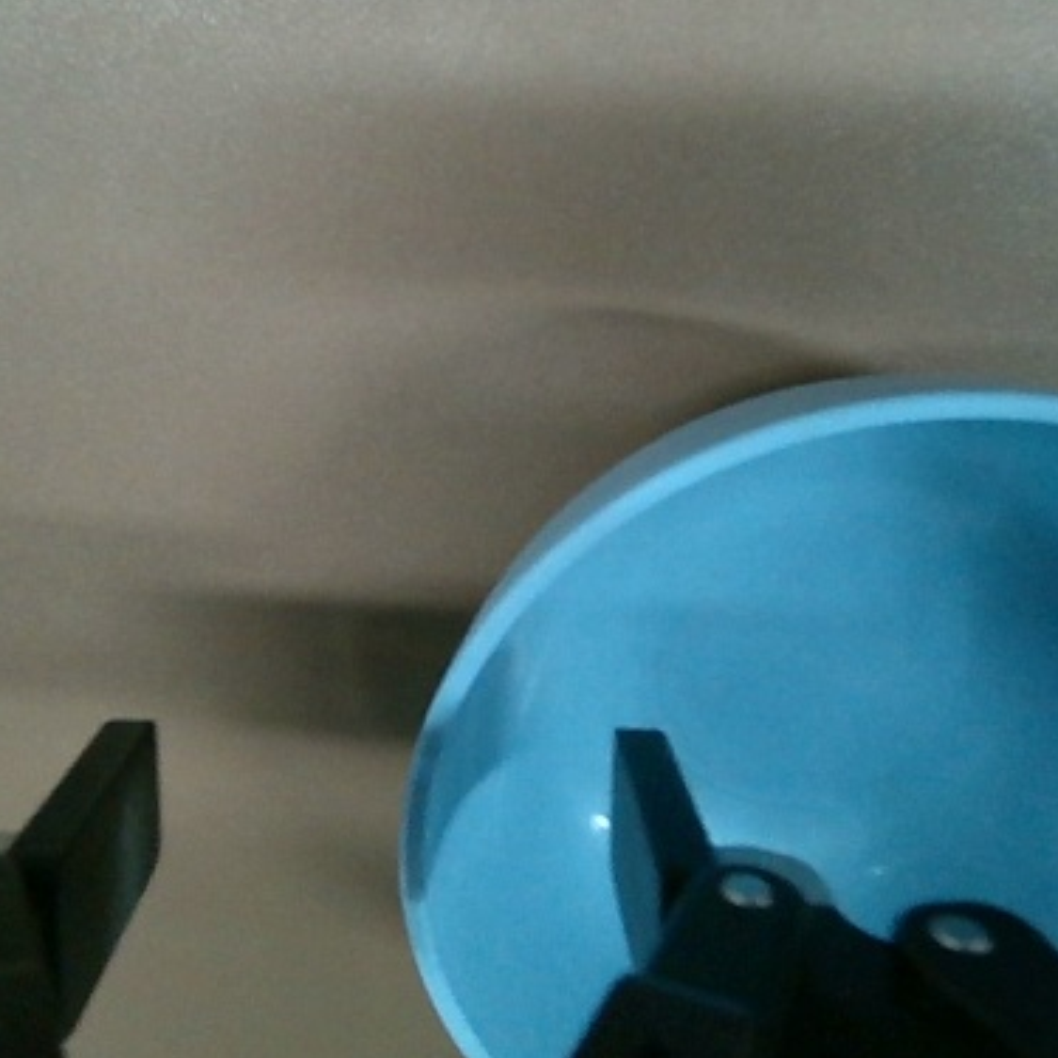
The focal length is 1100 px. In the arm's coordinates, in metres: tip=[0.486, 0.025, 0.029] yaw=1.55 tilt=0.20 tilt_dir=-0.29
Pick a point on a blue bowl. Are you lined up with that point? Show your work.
Blue bowl: pixel (1002, 647)
Where the gripper would land: (404, 688)
Offset right in the image ≈ 0.102 m
Offset up in the image ≈ 0.012 m
Image right, in the arm's axes = (cos(yaw), sin(yaw)) = (cos(1.55), sin(1.55)) = (0.021, 1.000)
Image up, in the arm's axes = (-sin(yaw), cos(yaw)) = (-1.000, 0.021)
Move = offset right × image right + offset up × image up = 0.102 × (0.021, 1.000) + 0.012 × (-1.000, 0.021) = (-0.010, 0.102) m
New position = tip + move = (0.486, 0.025) + (-0.010, 0.102) = (0.476, 0.127) m
Length of the move = √((-0.010)² + 0.102²) = 0.102 m
Lined up (within 0.02 m)? 0.102 ≥ 0.02, so no
